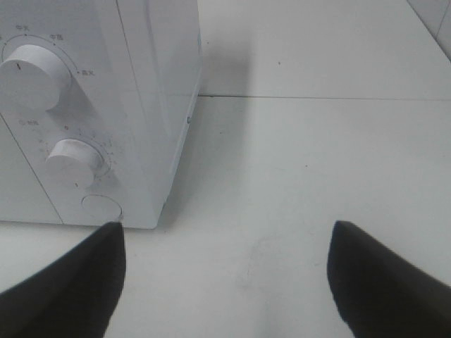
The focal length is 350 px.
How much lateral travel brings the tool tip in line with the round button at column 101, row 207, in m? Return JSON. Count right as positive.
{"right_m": -0.11}

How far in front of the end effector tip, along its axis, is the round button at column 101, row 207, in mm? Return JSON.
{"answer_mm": 182}

